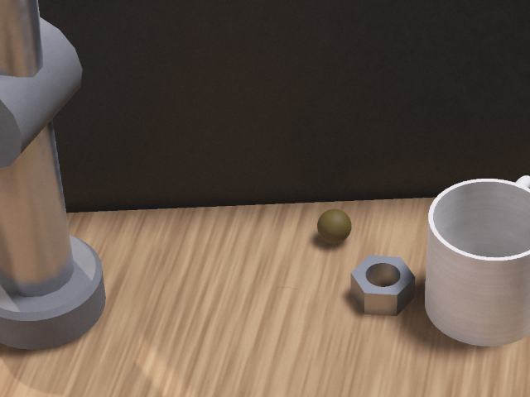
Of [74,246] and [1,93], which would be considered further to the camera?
[74,246]

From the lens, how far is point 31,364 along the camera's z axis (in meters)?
1.073

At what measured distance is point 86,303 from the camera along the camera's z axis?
1075mm

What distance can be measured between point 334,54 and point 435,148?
0.375 feet

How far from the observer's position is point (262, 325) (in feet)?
3.589

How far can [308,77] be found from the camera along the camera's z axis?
1.117m

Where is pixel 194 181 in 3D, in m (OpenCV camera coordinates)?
(-0.052, -0.013, 1.176)

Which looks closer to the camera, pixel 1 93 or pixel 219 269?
pixel 1 93

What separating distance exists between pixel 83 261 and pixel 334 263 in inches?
7.08

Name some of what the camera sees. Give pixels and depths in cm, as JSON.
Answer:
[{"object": "nut", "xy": [383, 275], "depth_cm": 111.6}, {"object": "ball", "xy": [334, 226], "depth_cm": 113.9}]

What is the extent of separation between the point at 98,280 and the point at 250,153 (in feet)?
0.508

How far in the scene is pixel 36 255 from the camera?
104.9 cm

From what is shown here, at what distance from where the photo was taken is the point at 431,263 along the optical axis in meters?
1.063

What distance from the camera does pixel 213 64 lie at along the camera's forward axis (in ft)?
3.634

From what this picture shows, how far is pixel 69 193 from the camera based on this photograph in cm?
118.0

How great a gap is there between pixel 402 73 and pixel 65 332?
0.295m

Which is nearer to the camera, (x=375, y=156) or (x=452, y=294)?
(x=452, y=294)

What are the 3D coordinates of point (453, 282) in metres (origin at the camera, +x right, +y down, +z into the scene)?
(0.124, 0.055, 1.047)
